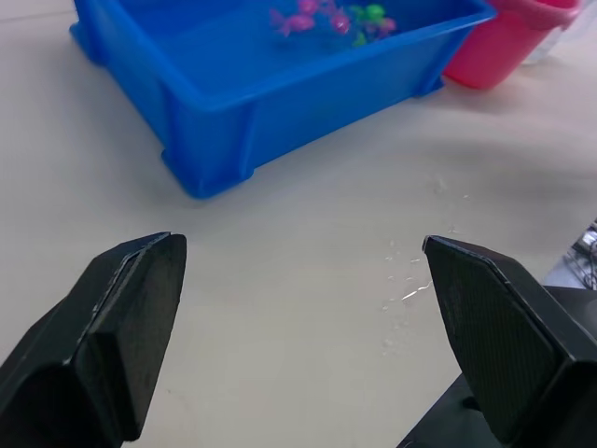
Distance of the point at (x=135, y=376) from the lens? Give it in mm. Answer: ~66mm
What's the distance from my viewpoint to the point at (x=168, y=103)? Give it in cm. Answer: ~19.3cm
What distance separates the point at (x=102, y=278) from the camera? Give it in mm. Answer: ~67mm
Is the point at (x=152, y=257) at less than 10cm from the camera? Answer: Yep
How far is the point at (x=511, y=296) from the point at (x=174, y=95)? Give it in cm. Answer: ~17.1cm
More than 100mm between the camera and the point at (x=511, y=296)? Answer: Nope
